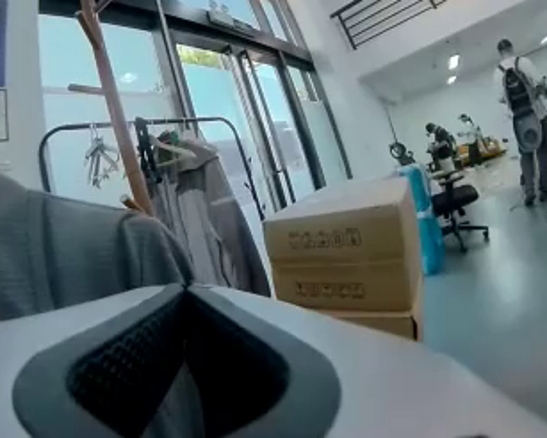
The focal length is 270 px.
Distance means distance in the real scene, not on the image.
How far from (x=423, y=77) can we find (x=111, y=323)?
6.23 metres

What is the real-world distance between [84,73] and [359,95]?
13.381 ft

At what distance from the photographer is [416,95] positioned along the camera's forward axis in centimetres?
501.1

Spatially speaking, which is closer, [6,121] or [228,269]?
[6,121]

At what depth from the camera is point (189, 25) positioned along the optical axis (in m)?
1.71

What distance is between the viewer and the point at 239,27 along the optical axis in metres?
2.17

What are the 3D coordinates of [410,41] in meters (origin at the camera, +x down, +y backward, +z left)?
(-2.726, -3.881, -2.484)

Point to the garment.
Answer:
(66, 248)

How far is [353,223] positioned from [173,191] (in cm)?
79.6

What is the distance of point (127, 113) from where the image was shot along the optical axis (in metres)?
1.32

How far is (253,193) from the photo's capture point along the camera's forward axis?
4.980ft

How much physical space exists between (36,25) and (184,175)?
3.088 feet

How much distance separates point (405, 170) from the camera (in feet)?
7.46

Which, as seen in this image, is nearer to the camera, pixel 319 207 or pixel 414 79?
pixel 319 207

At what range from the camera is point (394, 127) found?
5413mm

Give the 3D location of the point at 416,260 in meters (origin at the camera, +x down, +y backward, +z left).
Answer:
(0.117, -0.717, -0.368)

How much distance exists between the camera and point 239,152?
1.51 m

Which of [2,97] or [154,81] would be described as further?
[154,81]
